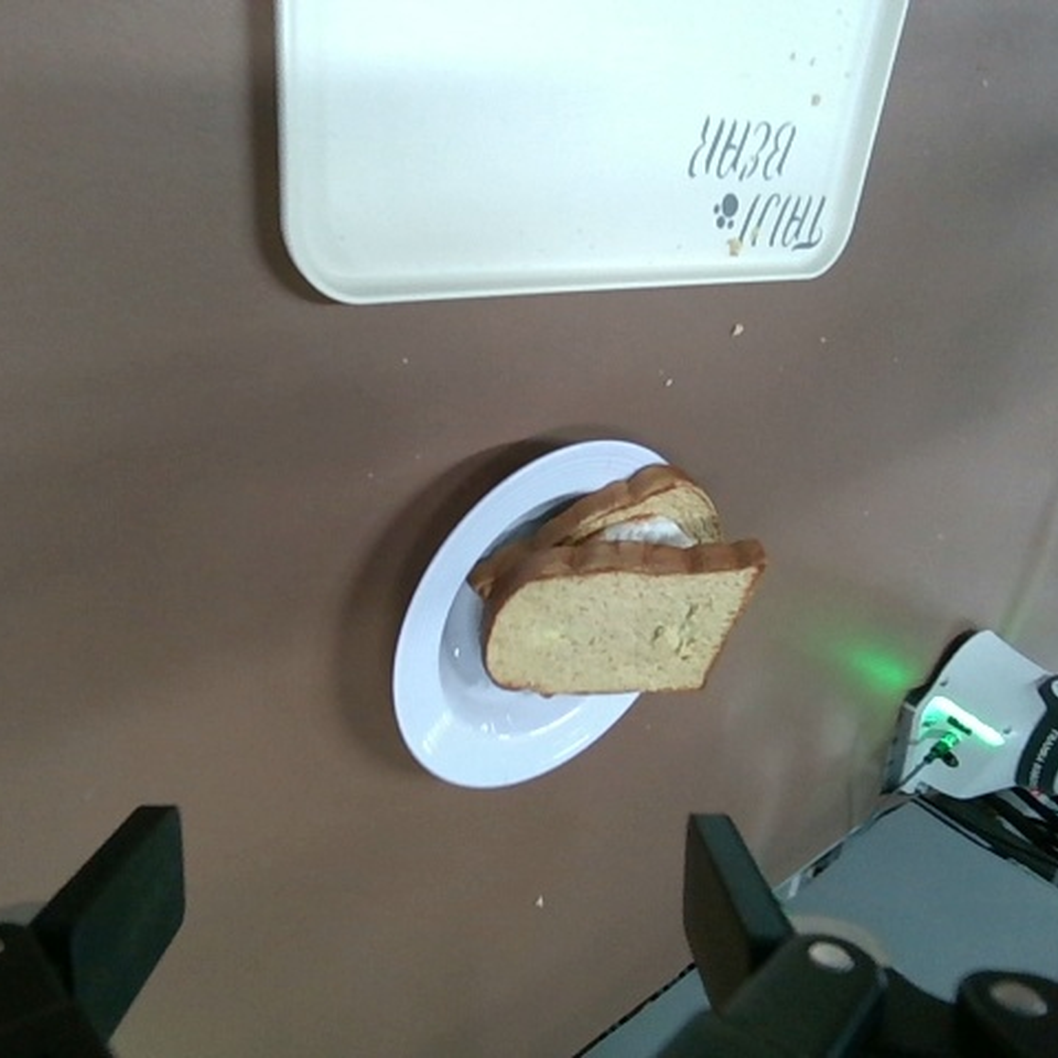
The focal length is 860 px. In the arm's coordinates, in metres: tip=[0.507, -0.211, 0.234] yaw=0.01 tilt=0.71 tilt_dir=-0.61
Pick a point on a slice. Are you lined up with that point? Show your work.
Slice: pixel (627, 627)
Going straight down, the gripper lands at: (118, 475)
Offset right in the picture ≈ 0.225 m
Offset up in the picture ≈ -0.124 m
Picture right, in the arm's axes = (cos(yaw), sin(yaw)) = (cos(0.01), sin(0.01)) = (1.000, 0.010)
Picture up, in the arm's axes = (-sin(yaw), cos(yaw)) = (-0.010, 1.000)
Move = offset right * picture right + offset up * picture up = 0.225 * (1.000, 0.010) + (-0.124) * (-0.010, 1.000) = (0.226, -0.122) m
New position = tip + move = (0.507, -0.211) + (0.226, -0.122) = (0.733, -0.333) m
Distance to move = sqrt(0.226^2 + (-0.122)^2) = 0.257 m
Lined up (within 0.02 m)? 0.257 >= 0.02, so no
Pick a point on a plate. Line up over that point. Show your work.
Plate: pixel (439, 706)
Going straight down, the gripper lands at: (118, 475)
Offset right in the picture ≈ 0.131 m
Offset up in the picture ≈ -0.163 m
Picture right, in the arm's axes = (cos(yaw), sin(yaw)) = (cos(0.01), sin(0.01)) = (1.000, 0.010)
Picture up, in the arm's axes = (-sin(yaw), cos(yaw)) = (-0.010, 1.000)
Move = offset right * picture right + offset up * picture up = 0.131 * (1.000, 0.010) + (-0.163) * (-0.010, 1.000) = (0.133, -0.162) m
New position = tip + move = (0.507, -0.211) + (0.133, -0.162) = (0.640, -0.373) m
Distance to move = sqrt(0.133^2 + (-0.162)^2) = 0.210 m
Lined up before moving (within 0.02 m)? 0.210 >= 0.02, so no
